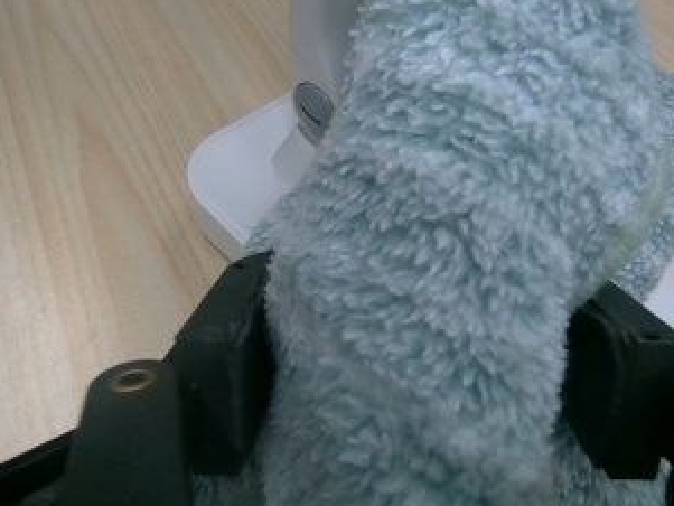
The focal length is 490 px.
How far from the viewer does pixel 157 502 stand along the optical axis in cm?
4.6

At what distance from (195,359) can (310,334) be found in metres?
0.01

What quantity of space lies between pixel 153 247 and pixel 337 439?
85mm

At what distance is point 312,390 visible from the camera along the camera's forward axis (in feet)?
0.21

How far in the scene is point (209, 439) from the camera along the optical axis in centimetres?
6.4

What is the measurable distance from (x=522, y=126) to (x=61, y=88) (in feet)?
0.47

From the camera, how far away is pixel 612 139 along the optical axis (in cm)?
6.0

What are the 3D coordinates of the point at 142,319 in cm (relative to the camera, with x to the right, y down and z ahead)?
(-4.6, 1.6, 11.7)

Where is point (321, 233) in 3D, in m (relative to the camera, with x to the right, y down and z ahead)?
(-0.002, -0.002, 0.063)

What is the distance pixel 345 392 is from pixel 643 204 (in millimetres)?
46

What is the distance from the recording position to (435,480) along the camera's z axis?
0.182 ft

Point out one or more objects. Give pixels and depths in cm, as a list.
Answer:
- blue-grey cloth (448,267): 5.7 cm

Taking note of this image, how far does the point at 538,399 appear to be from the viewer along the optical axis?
0.06 m

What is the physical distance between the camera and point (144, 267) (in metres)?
0.12

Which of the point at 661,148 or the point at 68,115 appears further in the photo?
the point at 68,115

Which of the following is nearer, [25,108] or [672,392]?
[672,392]

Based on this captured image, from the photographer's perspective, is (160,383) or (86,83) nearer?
(160,383)

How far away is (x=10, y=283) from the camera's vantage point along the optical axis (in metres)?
0.12
